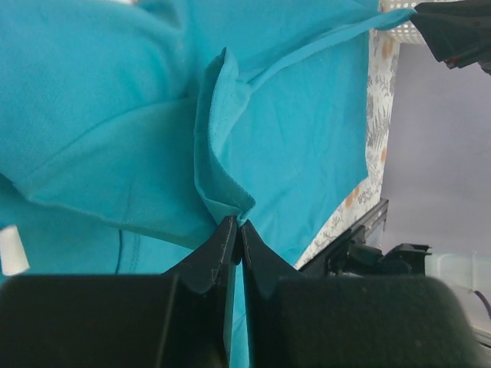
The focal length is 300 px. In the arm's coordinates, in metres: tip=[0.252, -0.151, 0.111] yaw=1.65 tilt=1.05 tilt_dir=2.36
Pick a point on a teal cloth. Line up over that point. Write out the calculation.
Teal cloth: at (159, 118)
Spot straight below the gripper: (136, 193)
Error right in the image: about 0.023 m
Error up in the image: about 0.047 m
Image right, in the arm's axes = (cos(yaw), sin(yaw)) = (cos(1.65), sin(1.65)) = (-0.079, 0.997)
Image up, in the arm's axes = (-sin(yaw), cos(yaw)) = (-0.997, -0.079)
Move = error right * image right + error up * image up = 0.023 * (-0.079, 0.997) + 0.047 * (-0.997, -0.079) = (-0.049, 0.019) m
Target = tip + move = (0.252, -0.151) + (-0.049, 0.019) = (0.203, -0.132) m
Length of the move = sqrt((-0.049)^2 + 0.019^2) = 0.053 m
Lined up before the move (within 0.02 m)? 0.053 >= 0.02, so no
